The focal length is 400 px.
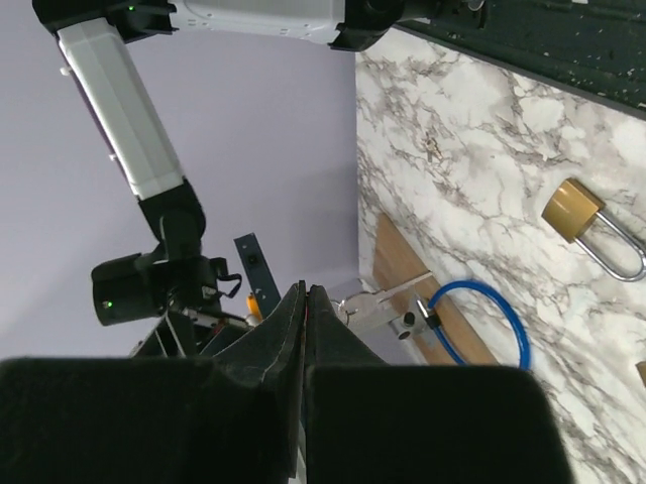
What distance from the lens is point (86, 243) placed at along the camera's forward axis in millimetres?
839

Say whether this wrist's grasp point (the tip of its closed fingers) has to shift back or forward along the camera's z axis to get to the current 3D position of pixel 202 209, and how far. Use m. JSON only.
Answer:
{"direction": "forward", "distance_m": 0.281}

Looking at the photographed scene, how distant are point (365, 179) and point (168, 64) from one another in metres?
0.473

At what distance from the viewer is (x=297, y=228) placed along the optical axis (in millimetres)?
1036

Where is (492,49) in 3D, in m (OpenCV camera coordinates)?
(0.196, -0.233, 0.462)

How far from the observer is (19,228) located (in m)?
0.768

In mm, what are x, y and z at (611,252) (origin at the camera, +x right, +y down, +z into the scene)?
(288, 6, 395)

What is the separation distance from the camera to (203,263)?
441 mm

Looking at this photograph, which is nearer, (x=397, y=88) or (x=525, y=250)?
(x=525, y=250)

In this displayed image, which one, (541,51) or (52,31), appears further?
(541,51)

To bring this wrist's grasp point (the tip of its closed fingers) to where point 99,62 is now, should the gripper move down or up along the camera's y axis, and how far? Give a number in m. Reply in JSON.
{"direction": "up", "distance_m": 0.196}

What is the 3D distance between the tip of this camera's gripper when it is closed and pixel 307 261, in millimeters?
967

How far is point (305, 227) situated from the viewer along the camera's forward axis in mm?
1044

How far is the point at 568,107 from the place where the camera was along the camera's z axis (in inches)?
15.41

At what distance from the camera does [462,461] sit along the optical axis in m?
0.029

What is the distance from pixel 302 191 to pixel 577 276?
0.658 metres

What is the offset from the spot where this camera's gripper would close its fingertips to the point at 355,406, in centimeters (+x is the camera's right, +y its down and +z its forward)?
(0.9, -0.6, -11.7)

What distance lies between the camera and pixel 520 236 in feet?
1.669

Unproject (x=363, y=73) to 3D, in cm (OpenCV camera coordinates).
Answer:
(7.6, -34.4, 78.0)

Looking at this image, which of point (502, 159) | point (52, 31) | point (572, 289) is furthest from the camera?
point (502, 159)

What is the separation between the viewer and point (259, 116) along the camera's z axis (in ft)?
2.726

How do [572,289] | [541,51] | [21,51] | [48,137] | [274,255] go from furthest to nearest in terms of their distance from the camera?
1. [274,255]
2. [48,137]
3. [21,51]
4. [572,289]
5. [541,51]

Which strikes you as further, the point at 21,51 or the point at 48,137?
the point at 48,137

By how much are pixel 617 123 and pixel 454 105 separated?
0.764 feet

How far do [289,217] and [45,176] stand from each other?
0.514 metres

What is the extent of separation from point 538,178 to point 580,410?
11.87 inches

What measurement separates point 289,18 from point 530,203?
35.5 centimetres
